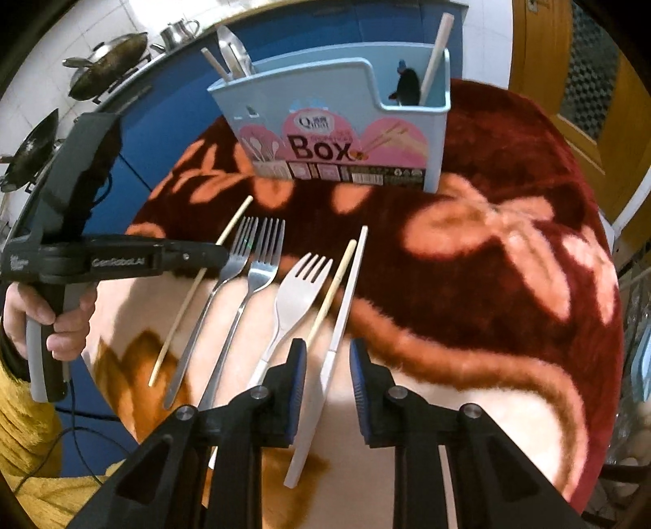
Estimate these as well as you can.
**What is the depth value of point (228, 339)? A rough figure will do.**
approximately 0.16 metres

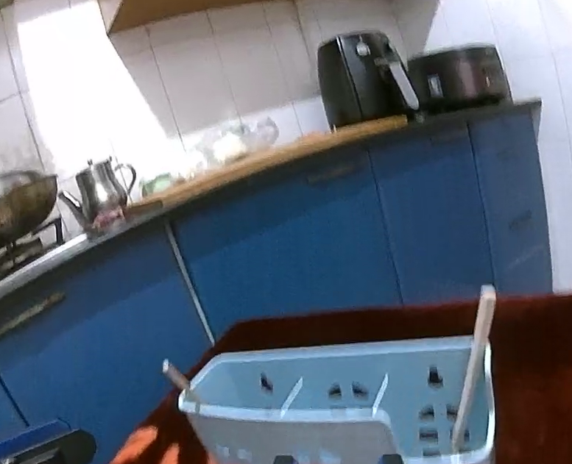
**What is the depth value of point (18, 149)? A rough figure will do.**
approximately 1.06 metres

